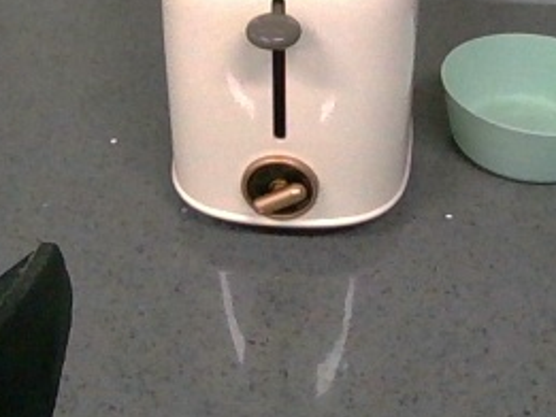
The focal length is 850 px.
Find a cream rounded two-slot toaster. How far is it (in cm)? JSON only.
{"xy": [290, 20], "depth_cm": 37.4}
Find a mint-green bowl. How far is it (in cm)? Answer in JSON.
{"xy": [542, 105], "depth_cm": 57.0}
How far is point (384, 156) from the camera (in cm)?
44.0
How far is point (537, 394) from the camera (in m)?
0.38
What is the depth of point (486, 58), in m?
0.57
